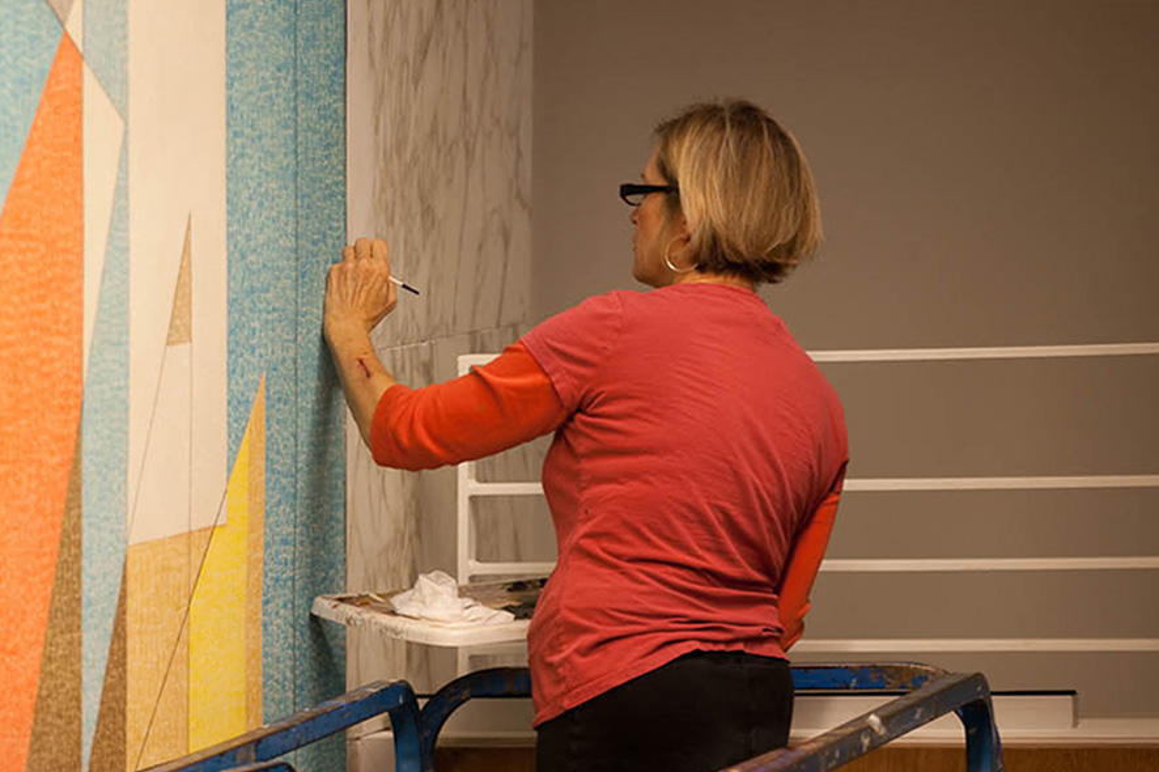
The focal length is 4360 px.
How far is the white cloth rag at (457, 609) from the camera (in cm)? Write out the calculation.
Opposite edges: (401, 592), (513, 619)
Real size ≈ 14.2 cm
Size in pixels = √((513 − 401)² + (619 − 592)²) = 115 px
Depth = focal length × real size / size in pixels = 4360 × 14.2 / 115 = 538.4 cm
